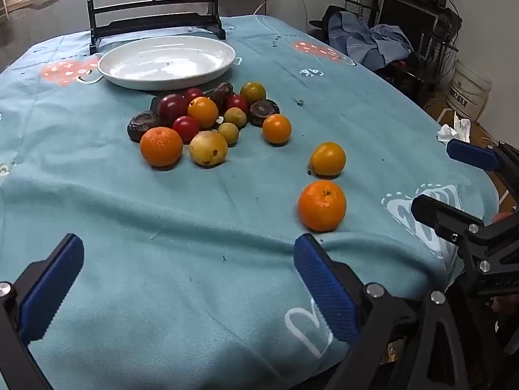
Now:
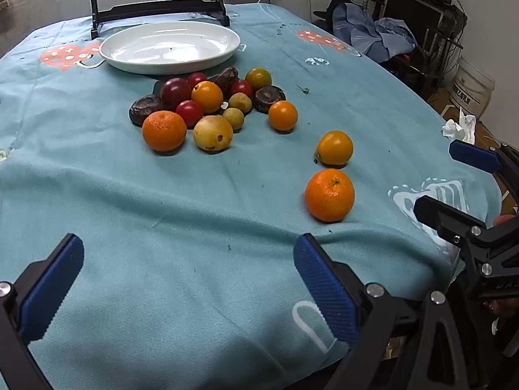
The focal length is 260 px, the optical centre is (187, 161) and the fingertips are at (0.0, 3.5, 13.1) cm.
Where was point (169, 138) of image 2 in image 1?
[165, 153]
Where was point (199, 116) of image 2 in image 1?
[194, 132]
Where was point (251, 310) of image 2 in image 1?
[244, 316]
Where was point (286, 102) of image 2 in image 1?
[279, 116]
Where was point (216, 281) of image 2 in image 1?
[212, 289]
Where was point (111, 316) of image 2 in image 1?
[111, 323]
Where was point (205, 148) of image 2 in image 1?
[200, 163]
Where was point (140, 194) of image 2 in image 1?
[138, 208]
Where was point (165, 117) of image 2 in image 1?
[162, 133]
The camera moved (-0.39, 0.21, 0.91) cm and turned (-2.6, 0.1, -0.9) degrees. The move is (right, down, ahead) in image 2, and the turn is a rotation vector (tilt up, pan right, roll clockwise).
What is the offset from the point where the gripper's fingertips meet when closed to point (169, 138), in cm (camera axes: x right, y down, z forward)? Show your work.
Match in image 1: (165, 153)
Lens distortion: small
Corrected for the turn = (165, 153) rotated by (2.6, -0.1, 0.9) degrees = (165, 141)
Parallax in x = 165 - 169 = -4 px, too small to triangulate
Estimated depth ~ 25.3 cm
Right of the camera = (x - centre x) * depth / focal length = (169 - 187) * 25.3 / 260 = -1.8 cm
Down from the camera = (y - centre y) * depth / focal length = (138 - 161) * 25.3 / 260 = -2.2 cm
From the fingertips = (right, down, depth) - fingertips = (-1.8, -2.2, 25.3) - (0.0, 3.5, 13.1) = (-1.8, -5.7, 12.2) cm
Would the fingertips close on that exact spot? no
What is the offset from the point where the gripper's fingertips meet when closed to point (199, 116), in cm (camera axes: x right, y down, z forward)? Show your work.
Match in image 1: (194, 132)
Lens distortion: small
Corrected for the turn = (194, 132) rotated by (2.6, -0.1, 0.9) degrees = (194, 120)
Parallax in x = 194 - 199 = -5 px, too small to triangulate
Estimated depth ~ 28.8 cm
Right of the camera = (x - centre x) * depth / focal length = (199 - 187) * 28.8 / 260 = 1.3 cm
Down from the camera = (y - centre y) * depth / focal length = (116 - 161) * 28.8 / 260 = -5.0 cm
From the fingertips = (right, down, depth) - fingertips = (1.3, -5.0, 28.8) - (0.0, 3.5, 13.1) = (1.3, -8.5, 15.7) cm
Would the fingertips close on that exact spot? no
